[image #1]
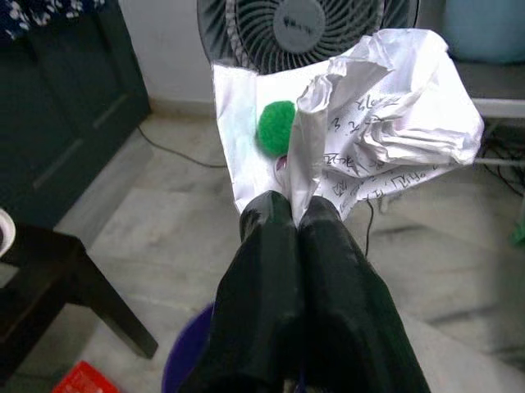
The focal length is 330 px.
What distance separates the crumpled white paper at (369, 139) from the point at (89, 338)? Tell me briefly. Looks like 36.1 inches.
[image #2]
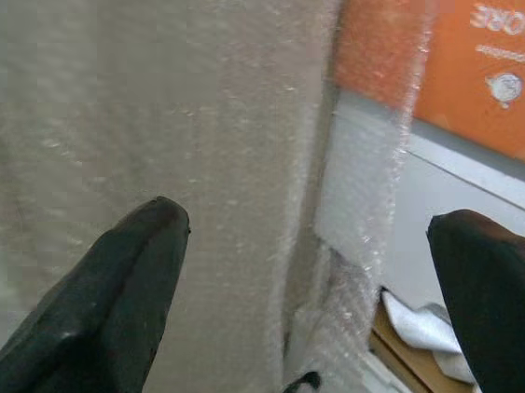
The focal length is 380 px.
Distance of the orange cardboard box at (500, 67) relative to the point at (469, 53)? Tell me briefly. Looks like 0.9 inches.
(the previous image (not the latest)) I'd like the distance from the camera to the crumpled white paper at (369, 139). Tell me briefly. Approximately 4.1 inches.
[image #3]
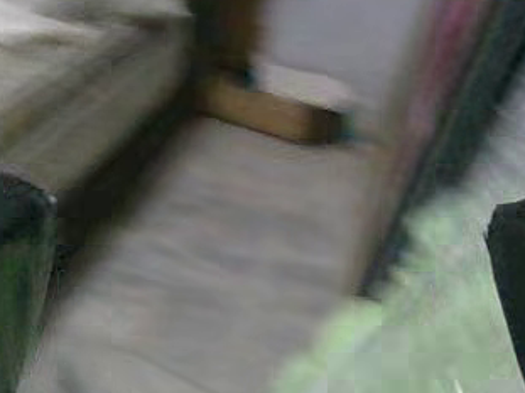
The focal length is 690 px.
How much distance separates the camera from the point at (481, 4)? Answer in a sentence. It's roughly 34.7 inches from the lens.
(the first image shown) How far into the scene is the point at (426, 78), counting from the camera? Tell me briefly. Roughly 4.3 inches from the viewpoint.
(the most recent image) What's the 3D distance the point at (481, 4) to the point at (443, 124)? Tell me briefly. roughly 6.3 inches
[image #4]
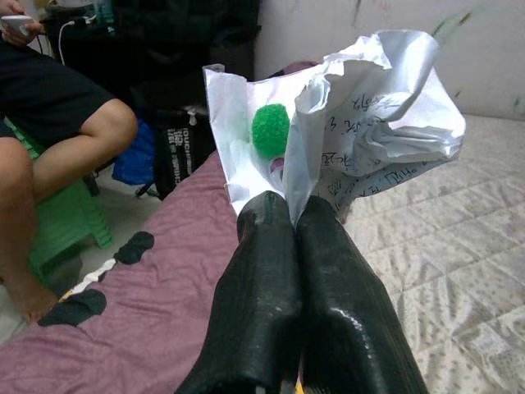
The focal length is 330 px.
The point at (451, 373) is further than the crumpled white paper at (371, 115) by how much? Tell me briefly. 13.0 inches farther.
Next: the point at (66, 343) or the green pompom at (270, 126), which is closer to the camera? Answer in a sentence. The nearer one is the green pompom at (270, 126).
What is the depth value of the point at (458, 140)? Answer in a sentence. The depth is 4.2 inches.
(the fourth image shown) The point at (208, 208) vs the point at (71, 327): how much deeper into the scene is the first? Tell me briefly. About 9.0 inches further away.
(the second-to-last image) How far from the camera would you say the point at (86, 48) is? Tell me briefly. Depth: 39.6 inches.
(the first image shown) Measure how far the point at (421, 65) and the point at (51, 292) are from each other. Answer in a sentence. That's roughly 20.0 inches.
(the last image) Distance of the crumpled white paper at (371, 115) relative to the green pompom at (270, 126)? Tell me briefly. Best guess: 1.4 inches.
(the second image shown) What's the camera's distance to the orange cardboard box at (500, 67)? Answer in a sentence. It's 9.5 inches away.
